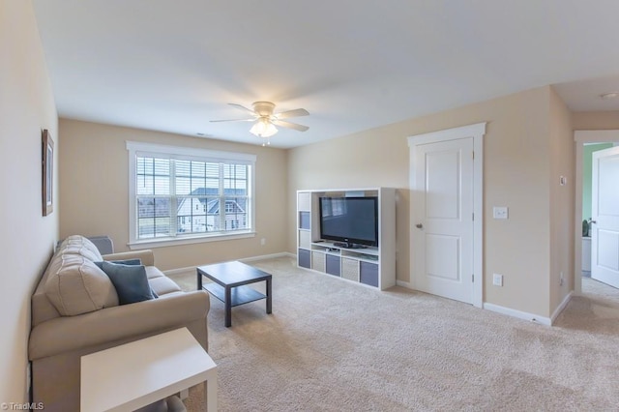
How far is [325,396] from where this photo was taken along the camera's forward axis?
189cm

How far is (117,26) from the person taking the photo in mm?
1909

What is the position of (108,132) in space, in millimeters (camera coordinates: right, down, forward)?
(-3008, -1109, 4309)

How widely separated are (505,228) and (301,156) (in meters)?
3.89

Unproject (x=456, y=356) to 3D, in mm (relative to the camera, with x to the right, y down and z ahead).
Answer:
(1209, 1233, 2357)

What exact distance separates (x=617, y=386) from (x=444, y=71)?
2683mm

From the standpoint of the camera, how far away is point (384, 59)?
234 centimetres

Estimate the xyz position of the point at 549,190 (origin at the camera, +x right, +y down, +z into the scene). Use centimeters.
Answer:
(244, -16, 291)

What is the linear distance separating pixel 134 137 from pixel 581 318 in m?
6.28

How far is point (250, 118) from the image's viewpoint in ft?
12.7

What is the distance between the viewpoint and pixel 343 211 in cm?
462

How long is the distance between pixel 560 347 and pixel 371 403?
1.90 metres

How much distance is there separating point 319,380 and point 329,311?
1244 millimetres

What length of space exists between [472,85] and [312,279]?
3.28m

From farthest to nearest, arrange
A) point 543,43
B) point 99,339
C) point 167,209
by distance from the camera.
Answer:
point 167,209 > point 543,43 > point 99,339

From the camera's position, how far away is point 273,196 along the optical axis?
20.5 ft

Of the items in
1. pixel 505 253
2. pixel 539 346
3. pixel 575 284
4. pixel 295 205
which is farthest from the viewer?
pixel 295 205

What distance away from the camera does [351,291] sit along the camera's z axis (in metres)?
3.99

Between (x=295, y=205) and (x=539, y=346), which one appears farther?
(x=295, y=205)

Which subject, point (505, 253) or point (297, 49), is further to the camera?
point (505, 253)

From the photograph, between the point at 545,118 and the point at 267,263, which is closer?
the point at 545,118

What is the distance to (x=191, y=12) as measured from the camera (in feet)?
5.78

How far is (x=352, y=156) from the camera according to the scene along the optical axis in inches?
195
